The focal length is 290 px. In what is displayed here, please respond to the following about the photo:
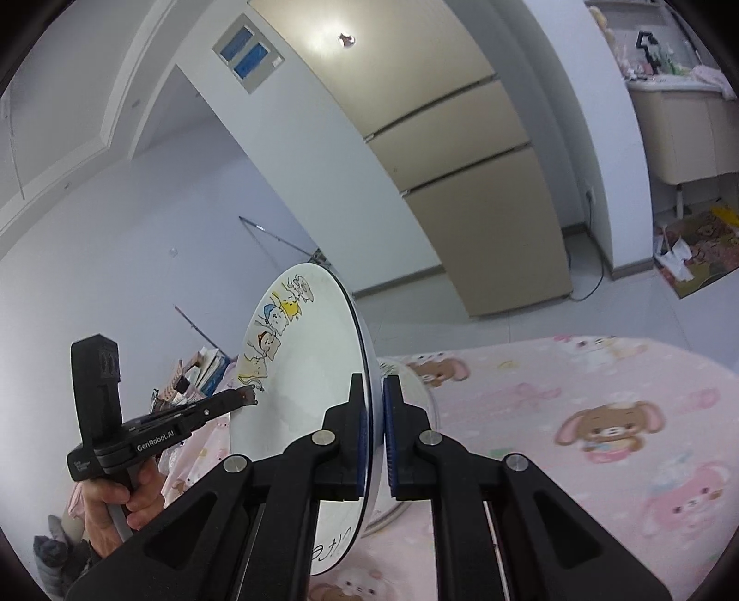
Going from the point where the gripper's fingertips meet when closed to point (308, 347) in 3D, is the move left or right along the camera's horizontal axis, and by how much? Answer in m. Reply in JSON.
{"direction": "left", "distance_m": 0.045}

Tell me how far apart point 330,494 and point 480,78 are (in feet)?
3.23

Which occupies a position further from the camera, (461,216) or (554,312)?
(554,312)

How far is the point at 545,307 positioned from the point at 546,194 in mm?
545

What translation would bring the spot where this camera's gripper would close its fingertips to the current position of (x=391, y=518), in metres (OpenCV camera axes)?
(0.017, 0.125, 0.046)

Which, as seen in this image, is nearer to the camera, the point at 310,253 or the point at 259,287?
the point at 259,287

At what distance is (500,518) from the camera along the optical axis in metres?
0.05

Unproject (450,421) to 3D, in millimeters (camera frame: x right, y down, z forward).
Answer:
(78, 108, 249)

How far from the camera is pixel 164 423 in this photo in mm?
152

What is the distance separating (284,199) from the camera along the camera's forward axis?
175.1cm

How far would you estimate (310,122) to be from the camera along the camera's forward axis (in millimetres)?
1321

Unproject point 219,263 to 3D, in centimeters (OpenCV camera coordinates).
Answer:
(-148.4, -44.7, 252.5)

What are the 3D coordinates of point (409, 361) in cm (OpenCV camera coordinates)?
(5.0, 6.4, 33.5)

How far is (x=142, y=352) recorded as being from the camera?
5.933 ft

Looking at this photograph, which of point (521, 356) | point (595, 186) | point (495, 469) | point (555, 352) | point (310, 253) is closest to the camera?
point (495, 469)

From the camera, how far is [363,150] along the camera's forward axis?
4.518 ft

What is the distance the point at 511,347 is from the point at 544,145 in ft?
4.47

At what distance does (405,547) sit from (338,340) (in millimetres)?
184

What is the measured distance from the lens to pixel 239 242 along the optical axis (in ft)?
8.98

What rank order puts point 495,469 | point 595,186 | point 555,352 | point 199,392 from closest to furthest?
point 495,469, point 555,352, point 199,392, point 595,186

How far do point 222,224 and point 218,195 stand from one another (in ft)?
1.16

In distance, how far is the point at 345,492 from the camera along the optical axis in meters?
0.07

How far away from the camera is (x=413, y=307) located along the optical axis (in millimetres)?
1700

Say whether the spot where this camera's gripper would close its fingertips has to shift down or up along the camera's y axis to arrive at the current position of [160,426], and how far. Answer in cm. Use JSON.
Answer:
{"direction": "down", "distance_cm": 4.7}

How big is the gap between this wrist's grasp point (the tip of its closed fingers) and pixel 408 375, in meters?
0.14

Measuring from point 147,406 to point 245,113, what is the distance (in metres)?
2.33
